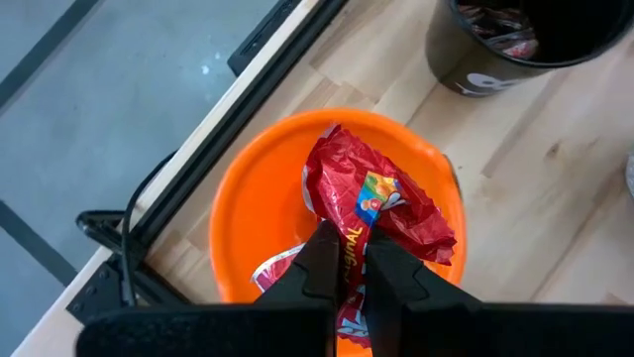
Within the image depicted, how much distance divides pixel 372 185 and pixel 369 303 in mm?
34

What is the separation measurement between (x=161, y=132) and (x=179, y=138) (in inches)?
2.94

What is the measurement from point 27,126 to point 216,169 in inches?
54.17

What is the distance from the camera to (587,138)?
1.116 feet

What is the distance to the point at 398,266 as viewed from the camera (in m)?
0.074

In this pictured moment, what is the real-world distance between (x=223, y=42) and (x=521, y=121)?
116.4 centimetres

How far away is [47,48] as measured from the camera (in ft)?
4.139

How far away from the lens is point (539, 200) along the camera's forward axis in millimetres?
337

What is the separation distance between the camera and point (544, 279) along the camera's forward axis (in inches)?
13.03

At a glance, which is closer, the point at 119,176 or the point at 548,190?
the point at 548,190

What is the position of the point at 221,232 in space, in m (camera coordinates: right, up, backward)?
(-0.066, -0.034, -0.214)

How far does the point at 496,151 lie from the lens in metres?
0.342

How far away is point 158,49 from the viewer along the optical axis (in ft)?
4.068

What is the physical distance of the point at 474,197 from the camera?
33.9cm

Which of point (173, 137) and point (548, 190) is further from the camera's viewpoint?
point (173, 137)

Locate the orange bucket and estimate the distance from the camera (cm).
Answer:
(243, 207), 23.4 cm

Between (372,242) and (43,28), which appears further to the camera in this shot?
(43,28)

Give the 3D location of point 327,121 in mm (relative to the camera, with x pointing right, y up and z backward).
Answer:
(5, 41, -218)
